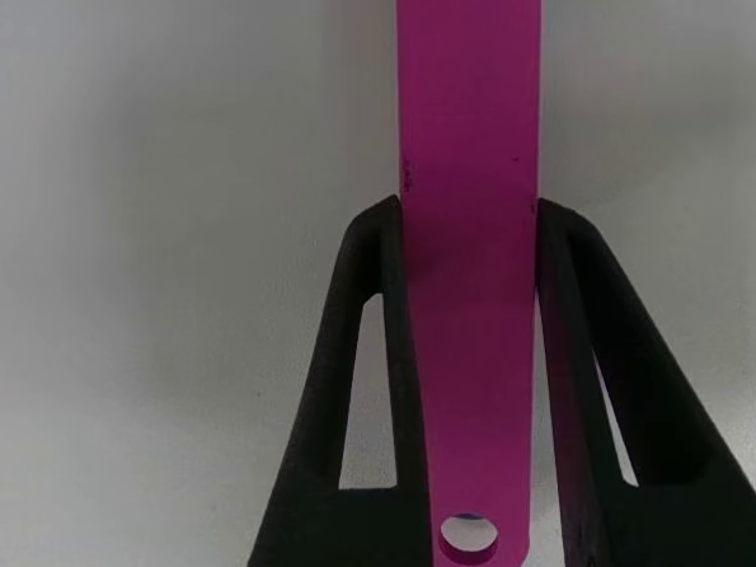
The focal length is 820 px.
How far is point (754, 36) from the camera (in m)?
0.123
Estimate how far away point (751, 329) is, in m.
0.134
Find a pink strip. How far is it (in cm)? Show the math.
Position in the image: (469, 65)
Edge pixels: (400, 197), (538, 197)
Size in the image = 538 - 400 = 138 px
True size ≈ 1.9 cm
Depth = focal length · true size / size in the image = 820 · 1.9 / 138 = 11.3 cm
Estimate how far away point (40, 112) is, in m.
0.131
